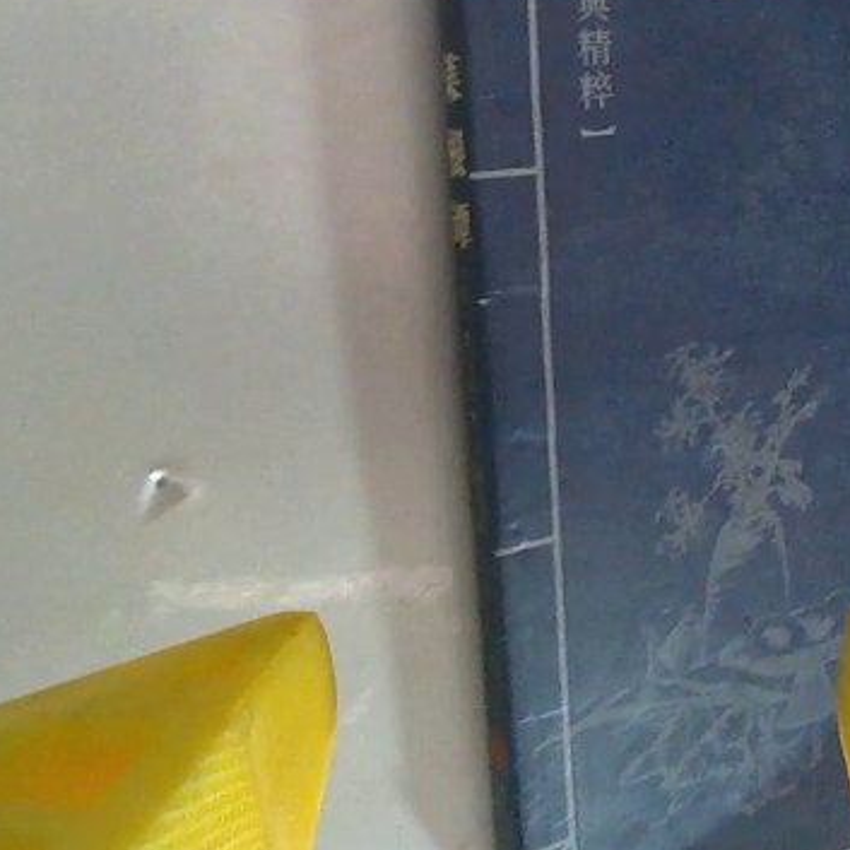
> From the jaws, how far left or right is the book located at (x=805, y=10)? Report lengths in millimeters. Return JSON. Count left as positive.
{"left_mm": -30}
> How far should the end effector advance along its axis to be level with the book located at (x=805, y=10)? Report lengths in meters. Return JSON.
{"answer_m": 0.064}
